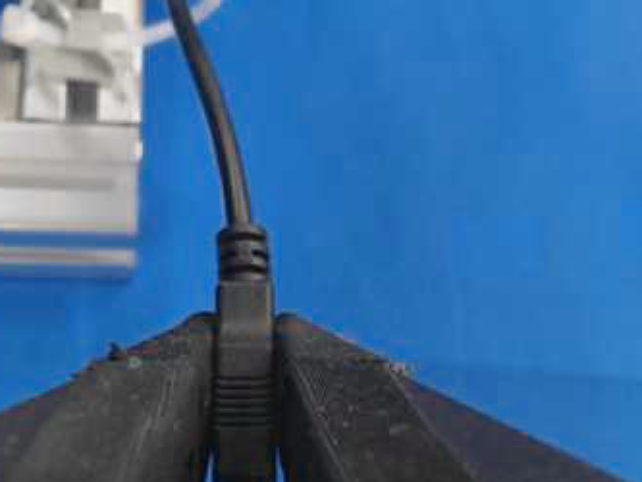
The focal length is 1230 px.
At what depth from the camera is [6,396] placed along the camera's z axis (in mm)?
292

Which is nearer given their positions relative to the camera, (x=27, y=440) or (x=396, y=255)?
(x=27, y=440)

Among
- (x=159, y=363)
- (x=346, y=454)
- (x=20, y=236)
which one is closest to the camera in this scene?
(x=346, y=454)

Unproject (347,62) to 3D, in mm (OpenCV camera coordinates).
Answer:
(8, -51, 352)

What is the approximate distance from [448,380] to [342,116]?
3.17 inches

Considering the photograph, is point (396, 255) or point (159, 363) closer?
point (159, 363)

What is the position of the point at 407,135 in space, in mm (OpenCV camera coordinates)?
(24, -29, 345)

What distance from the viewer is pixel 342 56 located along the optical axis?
0.353 meters

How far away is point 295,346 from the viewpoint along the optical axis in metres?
0.137

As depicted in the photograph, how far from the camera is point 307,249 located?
325 millimetres

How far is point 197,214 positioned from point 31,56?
2.33 inches

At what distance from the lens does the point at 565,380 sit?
32.0 centimetres

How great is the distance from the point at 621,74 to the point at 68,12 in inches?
6.44

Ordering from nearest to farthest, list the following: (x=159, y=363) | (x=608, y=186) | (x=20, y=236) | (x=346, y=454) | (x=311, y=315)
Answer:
(x=346, y=454) → (x=159, y=363) → (x=20, y=236) → (x=311, y=315) → (x=608, y=186)

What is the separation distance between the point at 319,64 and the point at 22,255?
4.12 inches

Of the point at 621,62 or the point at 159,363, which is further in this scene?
the point at 621,62

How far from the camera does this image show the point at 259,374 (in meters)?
0.151

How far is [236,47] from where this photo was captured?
348mm

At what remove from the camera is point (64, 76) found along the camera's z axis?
301 millimetres

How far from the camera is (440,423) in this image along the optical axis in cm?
10.1

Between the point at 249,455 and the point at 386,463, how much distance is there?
0.065 meters

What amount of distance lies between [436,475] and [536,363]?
0.241m

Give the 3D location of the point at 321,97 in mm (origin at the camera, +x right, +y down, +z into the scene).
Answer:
(0, -40, 346)
